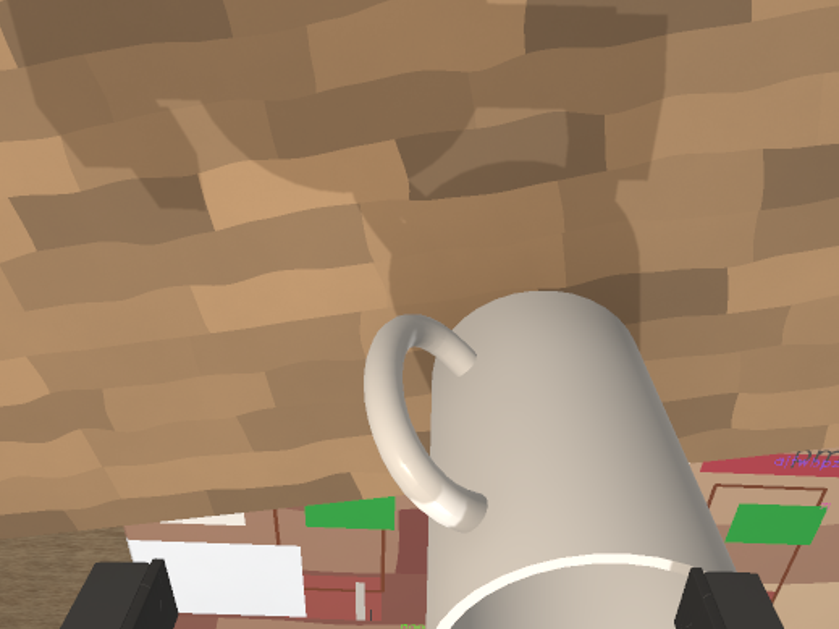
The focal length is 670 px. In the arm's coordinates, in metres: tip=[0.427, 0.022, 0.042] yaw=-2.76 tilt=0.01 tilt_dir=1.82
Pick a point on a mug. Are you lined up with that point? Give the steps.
Mug: pixel (545, 502)
Where the gripper would land: (434, 312)
Gap right in the picture ~ 0.026 m
Gap up in the picture ~ 0.008 m, after correcting for the viewing angle (in raw pixels, the point is below the landing spot)
Picture right, in the arm's axes = (cos(yaw), sin(yaw)) = (cos(-2.76), sin(-2.76)) = (-0.928, -0.372)
Picture up, in the arm's axes = (-sin(yaw), cos(yaw)) = (0.372, -0.928)
Move = gap right * picture right + gap up * picture up = 0.026 * (-0.928, -0.372) + 0.008 * (0.372, -0.928) = (-0.021, -0.017) m
Target = tip + move = (0.427, 0.022) + (-0.021, -0.017) = (0.406, 0.005) m
Length of the move = sqrt((-0.021)**2 + (-0.017)**2) = 0.027 m
Lined up (within 0.02 m)? 0.027 >= 0.02, so no
